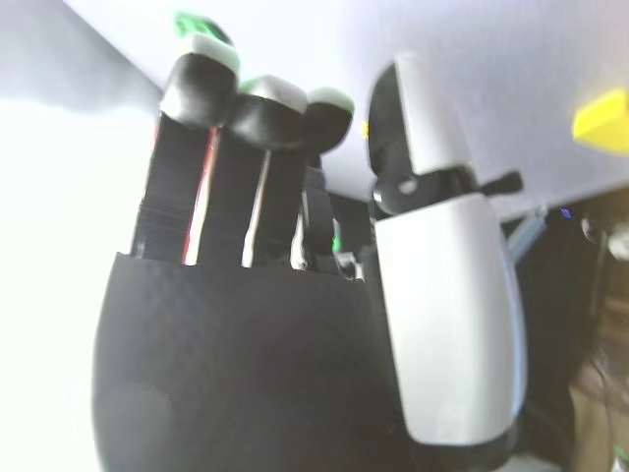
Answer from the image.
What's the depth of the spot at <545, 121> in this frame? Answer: ~300 millimetres
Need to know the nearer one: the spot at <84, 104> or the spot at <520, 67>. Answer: The spot at <520, 67>
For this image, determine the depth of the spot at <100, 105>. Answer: ~416 millimetres
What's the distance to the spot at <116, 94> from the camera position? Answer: ~425 millimetres
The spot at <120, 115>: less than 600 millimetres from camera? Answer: Yes
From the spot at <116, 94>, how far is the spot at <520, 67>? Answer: ~469 millimetres
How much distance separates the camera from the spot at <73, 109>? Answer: ~389 millimetres
